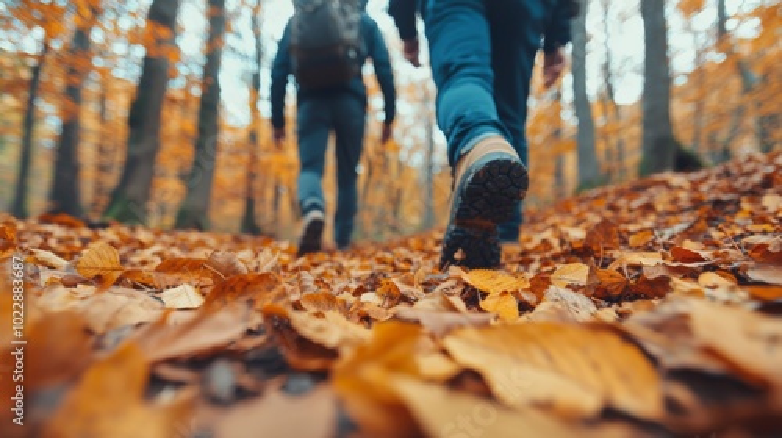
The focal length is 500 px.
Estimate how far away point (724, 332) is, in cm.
53.4
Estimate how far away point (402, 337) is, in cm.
56.7
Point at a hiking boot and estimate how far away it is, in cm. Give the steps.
Pixel: (482, 204)
Endpoints: (463, 265), (502, 138)
Size in pixels = √((502 - 463)² + (265 - 138)²) = 133 px
Real size ≈ 27.0 cm
Depth = focal length × real size / size in pixels = 500 × 27.0 / 133 = 101.5 cm
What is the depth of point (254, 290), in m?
0.74
